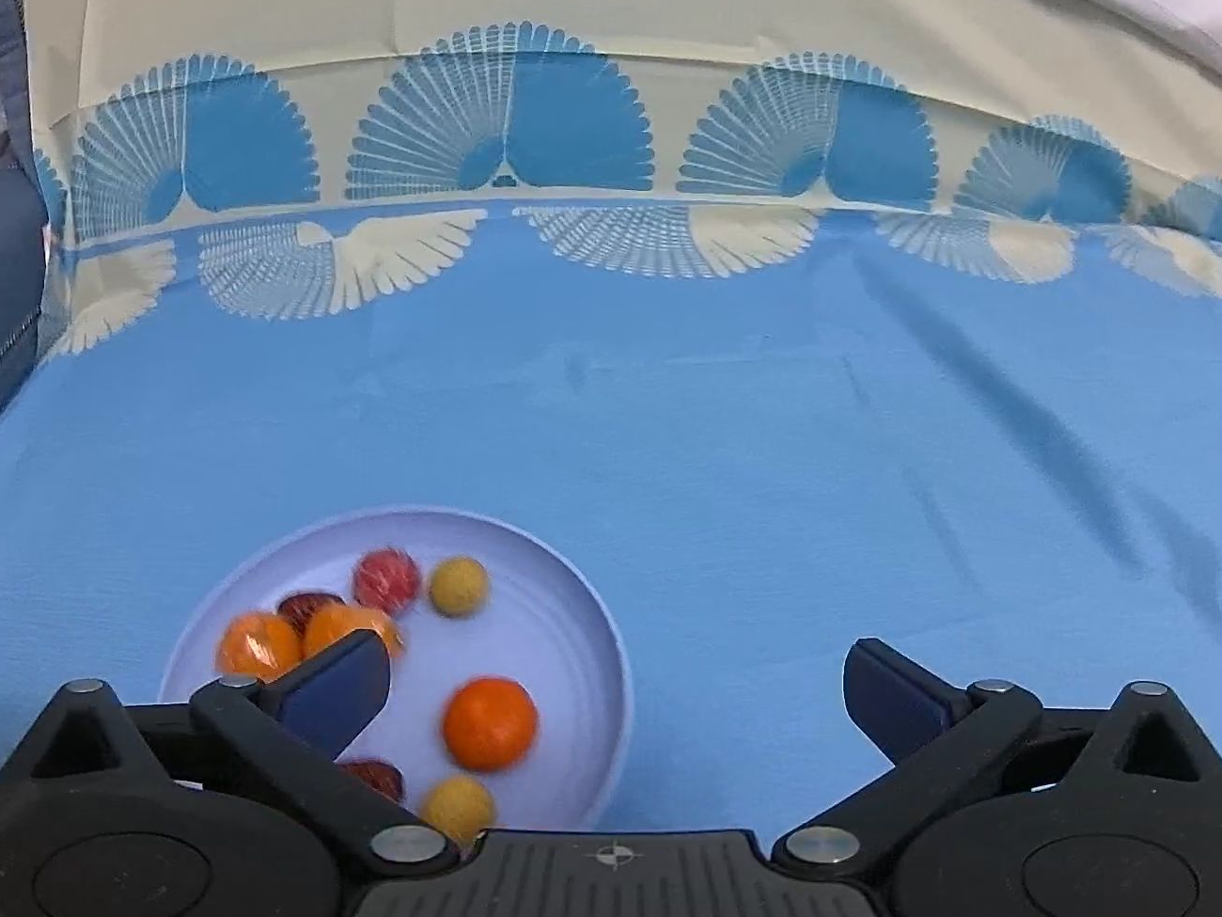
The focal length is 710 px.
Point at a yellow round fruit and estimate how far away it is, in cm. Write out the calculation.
Location: (459, 585)
Opposite edges: (428, 586), (489, 586)
Apparent size = 489 - 428 = 61 px
True size ≈ 2.7 cm
Depth = focal length × true size / apparent size = 710 × 2.7 / 61 = 31.4 cm
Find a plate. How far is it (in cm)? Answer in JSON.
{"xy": [547, 632], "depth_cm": 30.0}
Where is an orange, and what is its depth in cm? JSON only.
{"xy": [490, 721], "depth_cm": 24.4}
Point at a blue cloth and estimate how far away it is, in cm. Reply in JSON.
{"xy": [1095, 479], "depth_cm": 34.9}
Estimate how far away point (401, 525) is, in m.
0.33
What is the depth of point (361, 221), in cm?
58.4
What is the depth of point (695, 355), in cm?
45.7
